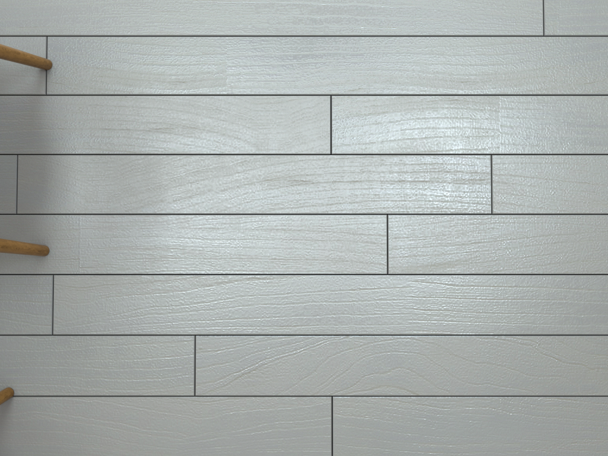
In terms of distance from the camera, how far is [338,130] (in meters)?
1.15

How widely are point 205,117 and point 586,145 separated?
836 millimetres

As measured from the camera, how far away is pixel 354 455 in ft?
3.71

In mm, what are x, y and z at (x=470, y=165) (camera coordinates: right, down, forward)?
(364, -102, 1150)

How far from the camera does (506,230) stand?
45.1 inches

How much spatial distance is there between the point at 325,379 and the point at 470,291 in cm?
37

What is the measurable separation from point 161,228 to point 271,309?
0.30 metres

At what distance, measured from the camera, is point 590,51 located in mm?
1158

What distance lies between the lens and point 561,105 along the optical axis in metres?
1.15

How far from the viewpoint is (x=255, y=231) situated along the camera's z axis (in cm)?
115

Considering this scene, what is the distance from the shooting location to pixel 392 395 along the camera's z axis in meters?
1.14

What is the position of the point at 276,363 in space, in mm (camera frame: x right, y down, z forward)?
(-60, 328, 1138)

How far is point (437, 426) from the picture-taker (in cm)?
113

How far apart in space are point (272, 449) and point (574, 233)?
805 millimetres

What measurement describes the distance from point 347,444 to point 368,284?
346 millimetres

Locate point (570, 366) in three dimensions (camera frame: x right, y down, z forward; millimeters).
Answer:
(575, 332, 1137)

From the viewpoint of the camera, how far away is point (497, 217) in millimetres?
1147

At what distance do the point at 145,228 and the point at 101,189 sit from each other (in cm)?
13
